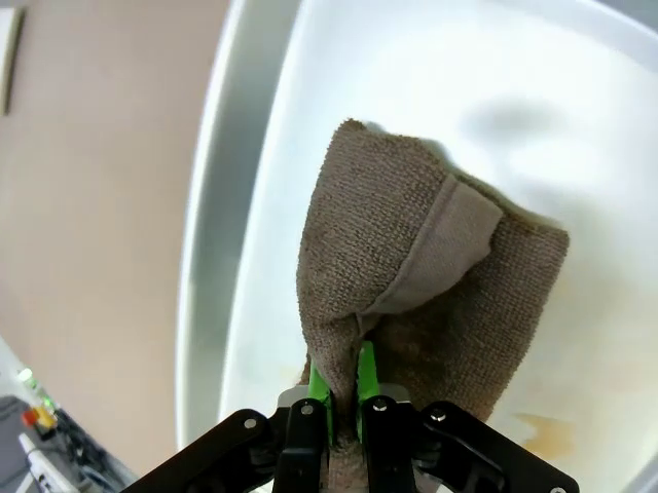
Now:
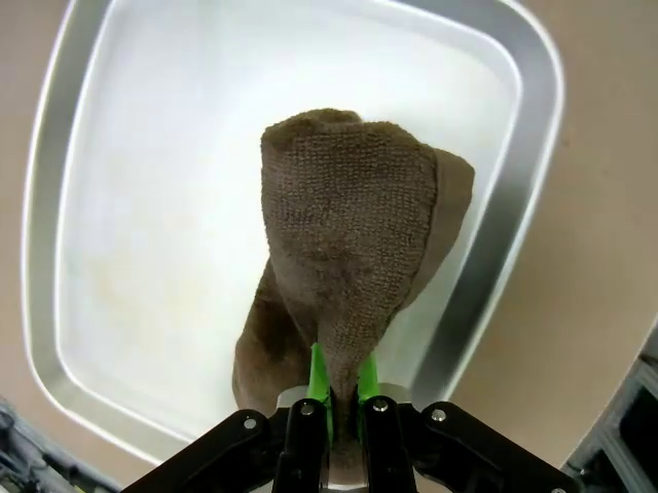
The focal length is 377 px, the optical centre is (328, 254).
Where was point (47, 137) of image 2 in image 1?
[206, 209]
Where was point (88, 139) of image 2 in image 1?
[277, 213]
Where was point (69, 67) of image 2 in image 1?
[235, 96]
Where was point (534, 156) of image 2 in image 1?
out of view
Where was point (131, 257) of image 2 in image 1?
hidden
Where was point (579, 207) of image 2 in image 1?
out of view
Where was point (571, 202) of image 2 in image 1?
out of view
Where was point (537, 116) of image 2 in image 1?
out of view
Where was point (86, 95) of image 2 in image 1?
[268, 142]
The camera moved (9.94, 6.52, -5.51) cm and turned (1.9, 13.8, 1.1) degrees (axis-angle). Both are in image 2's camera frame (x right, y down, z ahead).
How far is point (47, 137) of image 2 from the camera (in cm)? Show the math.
Match in image 1: (206, 209)
Lens distortion: too large to triangulate
Depth by eye ≈ 19.2 cm
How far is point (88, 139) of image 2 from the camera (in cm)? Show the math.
Match in image 1: (277, 213)
Lens distortion: too large to triangulate
Depth by eye ≈ 20.8 cm
